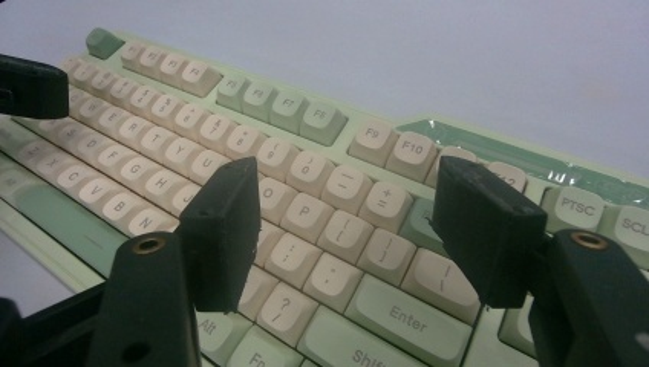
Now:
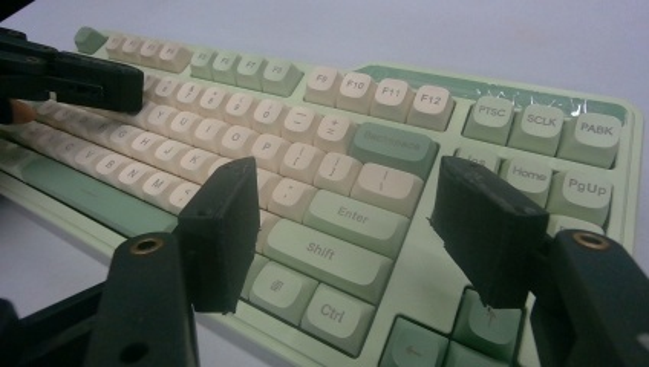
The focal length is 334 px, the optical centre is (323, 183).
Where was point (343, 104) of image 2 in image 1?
[395, 167]
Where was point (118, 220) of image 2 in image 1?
hidden
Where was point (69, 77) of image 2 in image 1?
moved
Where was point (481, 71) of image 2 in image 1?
[540, 128]
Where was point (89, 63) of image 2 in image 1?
moved
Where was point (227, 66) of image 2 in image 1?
[260, 100]
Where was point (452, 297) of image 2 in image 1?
out of view
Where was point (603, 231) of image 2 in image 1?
out of view
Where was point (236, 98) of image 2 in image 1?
[270, 144]
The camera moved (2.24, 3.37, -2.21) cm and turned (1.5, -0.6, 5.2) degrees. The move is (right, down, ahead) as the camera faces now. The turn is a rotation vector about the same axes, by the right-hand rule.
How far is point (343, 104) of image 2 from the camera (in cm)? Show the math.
In image 1: (395, 167)
Lens distortion: small
With the camera's turn undone = (395, 167) rotated by (-1.5, 0.6, -5.2) degrees = (397, 169)
Shift in y = 169 - 104 = 65 px
Pixels from centre = 169 - 183 = -14 px
Depth = (focal length · move down - pixels from centre · move ahead) / shift = (334 · 3.37 - (-14) · (-2.21)) / 65 = (1125.58 - 30.94) / 65 = 1094.64 / 65 = 16.8 cm
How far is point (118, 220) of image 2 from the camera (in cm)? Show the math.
In image 1: hidden, so can't triangulate
Depth by eye ≈ 15.7 cm
